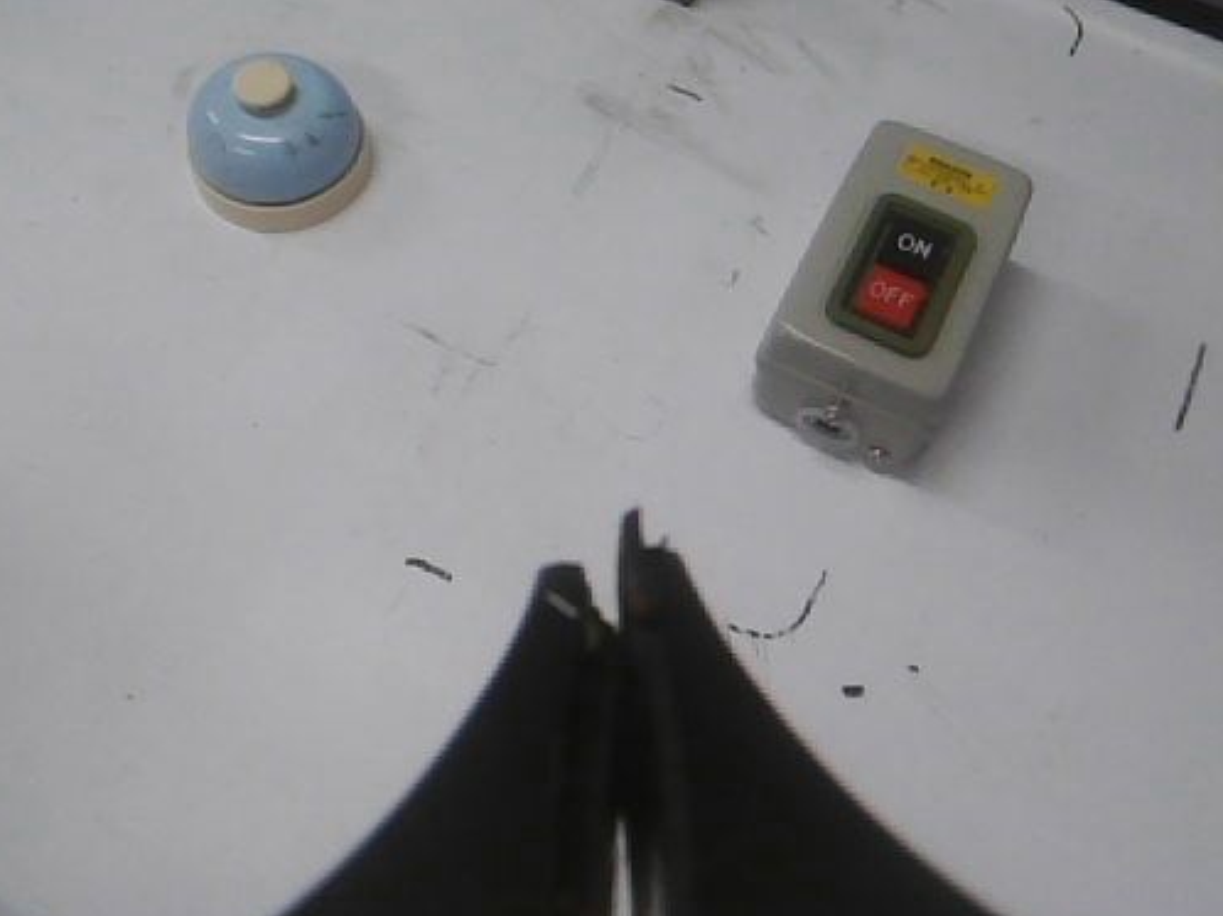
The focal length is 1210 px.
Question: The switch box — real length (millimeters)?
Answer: 106

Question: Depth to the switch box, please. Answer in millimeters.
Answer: 353

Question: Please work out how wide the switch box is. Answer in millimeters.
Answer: 54

